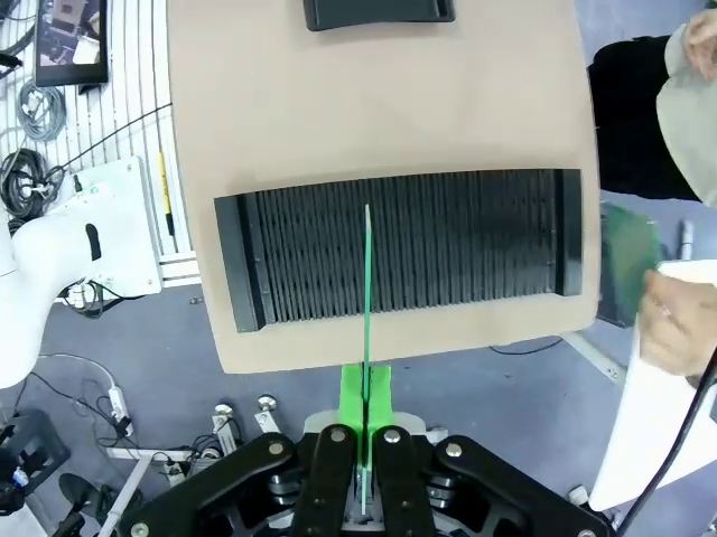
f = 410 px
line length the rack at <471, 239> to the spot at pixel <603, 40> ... 152.9cm
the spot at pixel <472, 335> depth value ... 57.4cm
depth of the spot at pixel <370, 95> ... 48.5cm
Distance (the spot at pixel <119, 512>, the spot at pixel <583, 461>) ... 227.6cm
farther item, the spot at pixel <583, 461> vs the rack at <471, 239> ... the spot at pixel <583, 461>
